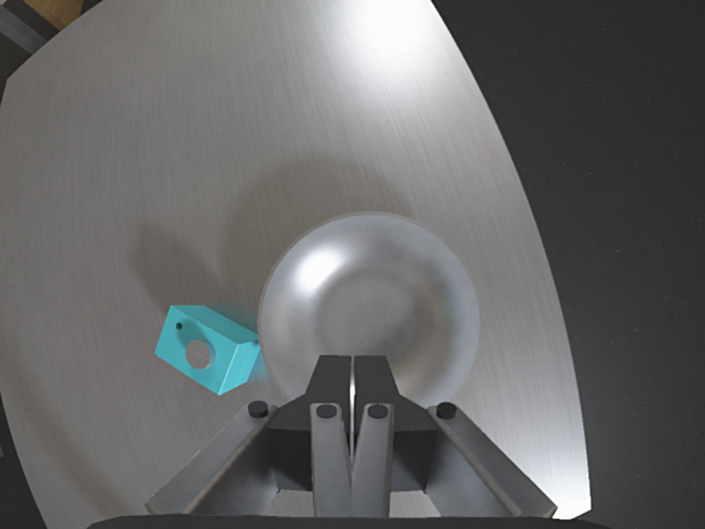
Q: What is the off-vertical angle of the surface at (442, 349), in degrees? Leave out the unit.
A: 52
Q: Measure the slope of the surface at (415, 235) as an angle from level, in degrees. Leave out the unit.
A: 55
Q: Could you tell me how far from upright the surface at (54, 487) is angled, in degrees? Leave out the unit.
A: 90
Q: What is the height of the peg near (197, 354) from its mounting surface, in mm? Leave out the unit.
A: 9
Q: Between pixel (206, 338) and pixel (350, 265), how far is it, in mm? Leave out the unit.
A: 131
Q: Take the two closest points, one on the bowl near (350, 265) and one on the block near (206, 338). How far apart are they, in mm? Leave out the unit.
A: 10
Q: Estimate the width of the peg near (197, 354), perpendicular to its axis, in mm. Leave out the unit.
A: 22
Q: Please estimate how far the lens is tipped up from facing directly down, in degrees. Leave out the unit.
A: 9
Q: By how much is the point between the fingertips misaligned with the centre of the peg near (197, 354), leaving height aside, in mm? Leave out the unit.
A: 132
